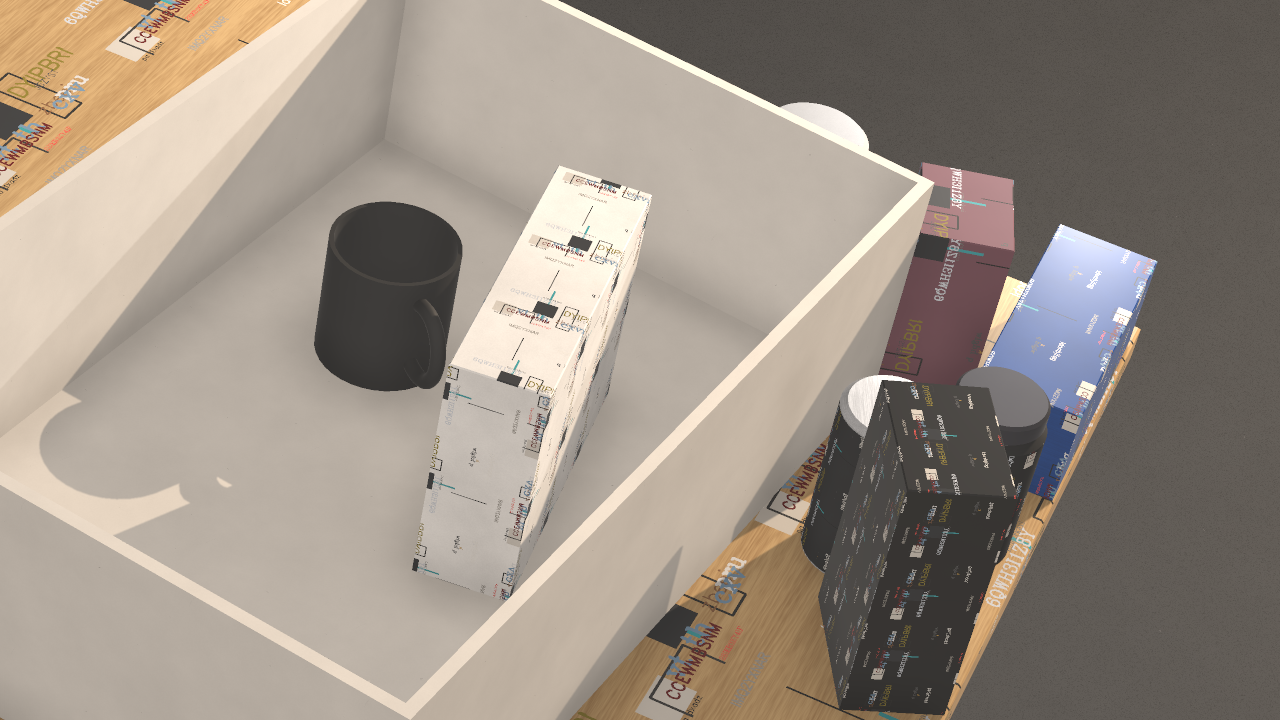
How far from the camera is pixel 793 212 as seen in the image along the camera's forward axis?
6.736ft

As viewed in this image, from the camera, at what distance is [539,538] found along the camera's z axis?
192.5 centimetres

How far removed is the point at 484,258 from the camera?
2.12m

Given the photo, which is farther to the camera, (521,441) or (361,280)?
(361,280)

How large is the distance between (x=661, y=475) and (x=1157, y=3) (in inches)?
96.26

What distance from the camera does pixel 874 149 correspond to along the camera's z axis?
369.2cm

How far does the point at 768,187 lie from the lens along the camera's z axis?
80.84 inches

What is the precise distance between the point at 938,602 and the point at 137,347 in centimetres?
54.4

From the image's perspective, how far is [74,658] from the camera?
1681 mm

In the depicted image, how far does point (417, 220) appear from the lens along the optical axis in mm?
2015

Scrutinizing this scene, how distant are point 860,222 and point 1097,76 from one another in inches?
76.06

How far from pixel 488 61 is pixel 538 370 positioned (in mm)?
395

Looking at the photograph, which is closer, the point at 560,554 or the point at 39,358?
the point at 560,554

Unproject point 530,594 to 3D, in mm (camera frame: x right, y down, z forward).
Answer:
(-57, 122, 1645)

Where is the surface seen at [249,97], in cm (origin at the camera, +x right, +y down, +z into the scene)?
(-24.7, -16.6, 199.5)

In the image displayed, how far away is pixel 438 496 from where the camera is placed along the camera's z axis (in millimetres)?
1842

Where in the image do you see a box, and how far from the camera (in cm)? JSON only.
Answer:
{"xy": [915, 547], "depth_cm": 177.8}

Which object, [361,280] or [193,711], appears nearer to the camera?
[193,711]
